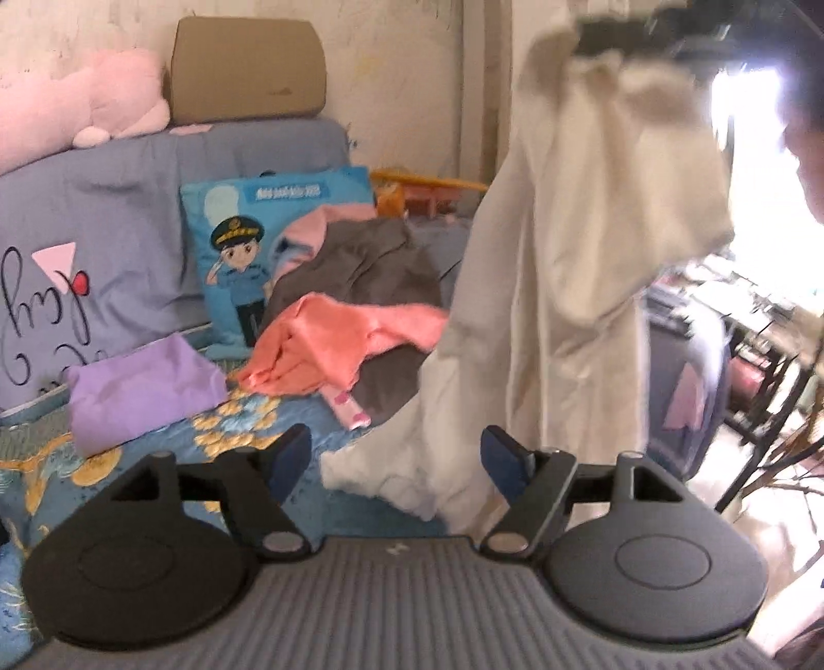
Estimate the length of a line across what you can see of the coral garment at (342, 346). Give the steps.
True size ≈ 13.1 cm
Edges: (341, 303), (343, 389)
Apparent size = sqrt((343 - 341)^2 + (389 - 303)^2) = 86 px
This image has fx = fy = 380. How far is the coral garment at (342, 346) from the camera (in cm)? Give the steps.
Depth = focal length * true size / apparent size = 380 * 13.1 / 86 = 57.9 cm
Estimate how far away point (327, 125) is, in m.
0.822
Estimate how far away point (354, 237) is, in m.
0.695
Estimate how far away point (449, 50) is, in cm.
109.2
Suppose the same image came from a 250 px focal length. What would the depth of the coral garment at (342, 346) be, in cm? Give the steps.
Depth = focal length * true size / apparent size = 250 * 13.1 / 86 = 38.1 cm
